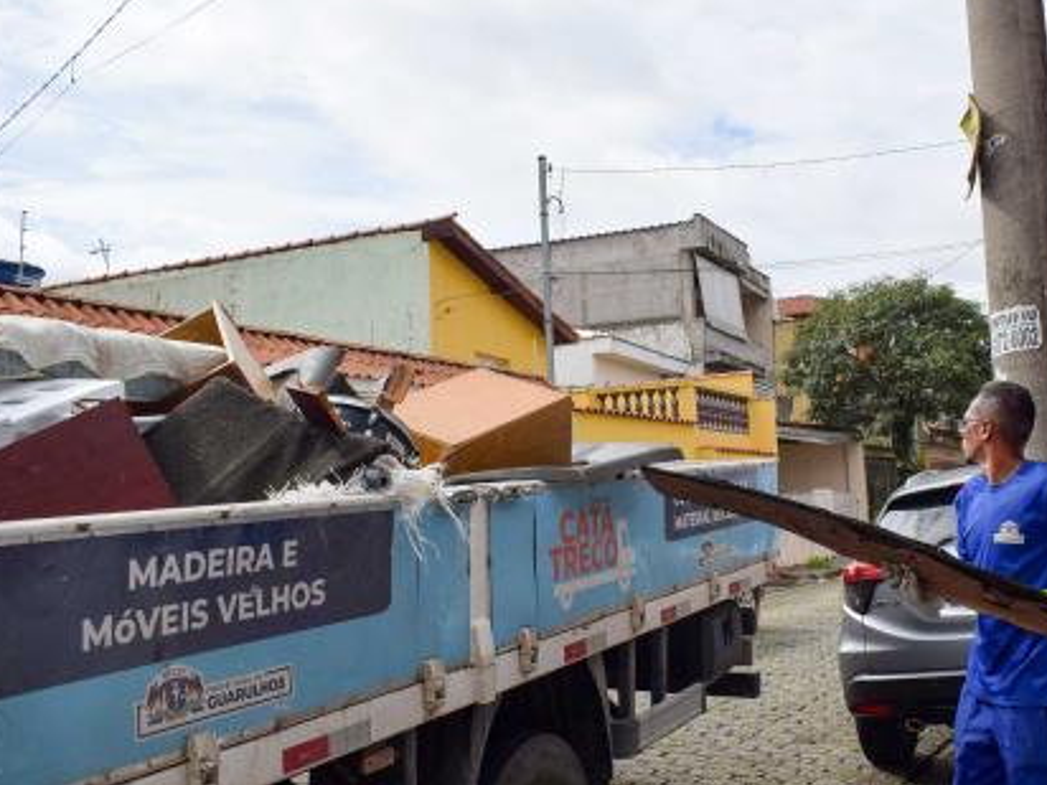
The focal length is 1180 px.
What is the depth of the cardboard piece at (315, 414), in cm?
338.7
